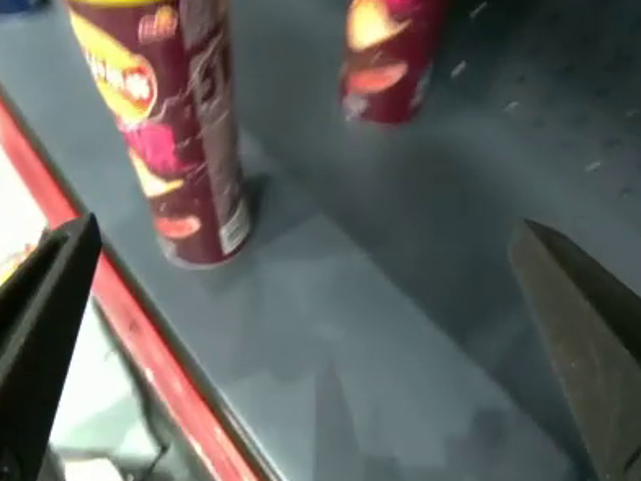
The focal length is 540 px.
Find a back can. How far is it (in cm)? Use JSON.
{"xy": [394, 30], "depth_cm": 35.3}
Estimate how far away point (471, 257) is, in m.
0.367
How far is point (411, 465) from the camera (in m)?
0.300
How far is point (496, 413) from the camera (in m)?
0.313
